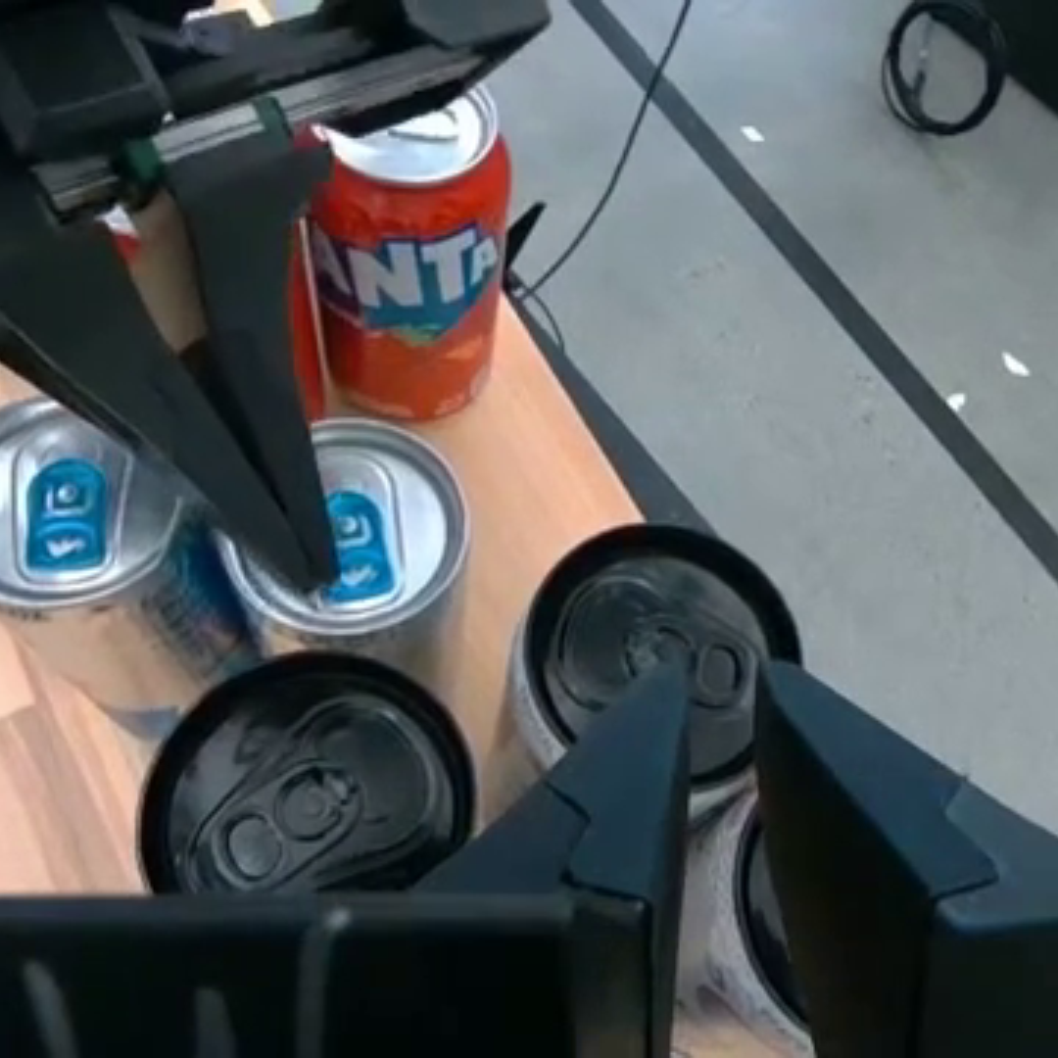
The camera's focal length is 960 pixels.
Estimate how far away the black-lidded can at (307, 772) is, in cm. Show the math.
Real span ≈ 5.3 cm
Edges: (151, 772), (471, 772)
Span in the image = 471 - 151 = 320 px
Distance from the camera = focal length · real span / span in the image = 960 · 5.3 / 320 = 15.9 cm
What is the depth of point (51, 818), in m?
0.417
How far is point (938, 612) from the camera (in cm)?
154.5
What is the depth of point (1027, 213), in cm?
204.3
